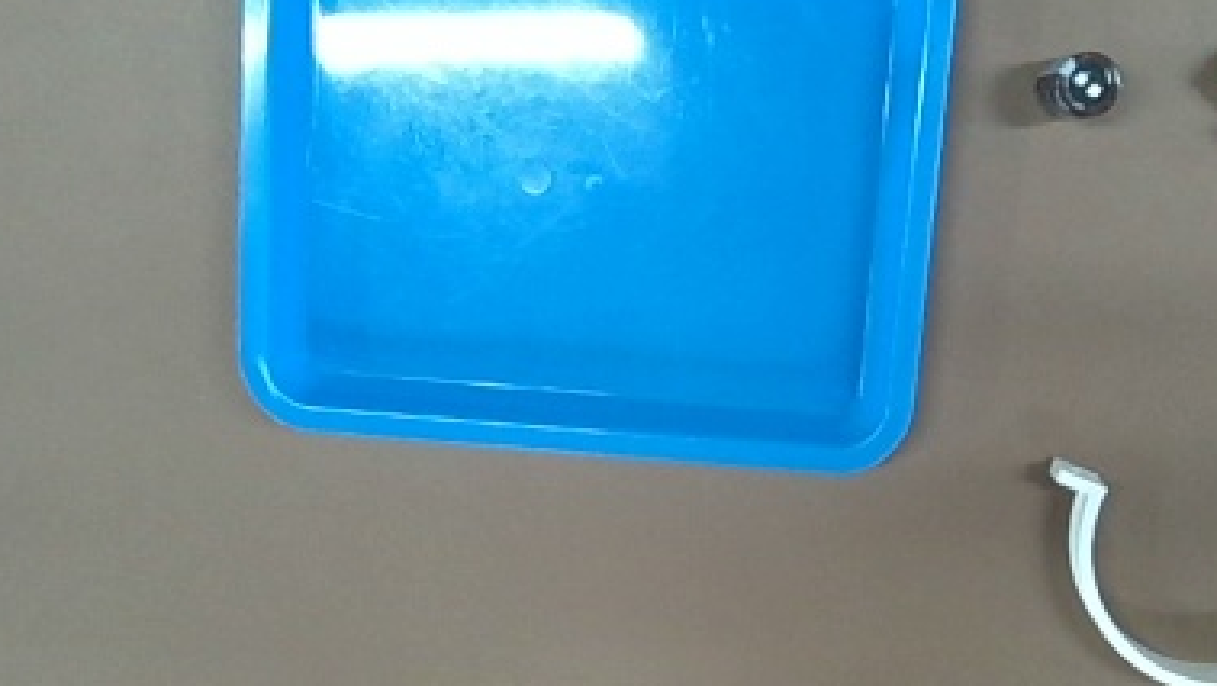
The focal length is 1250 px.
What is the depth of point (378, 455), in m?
0.650
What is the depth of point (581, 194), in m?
0.625
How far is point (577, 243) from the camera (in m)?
0.629
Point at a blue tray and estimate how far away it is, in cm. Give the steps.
Location: (590, 159)
Edges: (244, 146), (934, 200)
Size in pixels = √((934 - 244)² + (200 - 146)²) = 692 px
Actual size ≈ 33.1 cm
Depth = focal length · actual size / size in pixels = 1250 · 33.1 / 692 = 59.8 cm
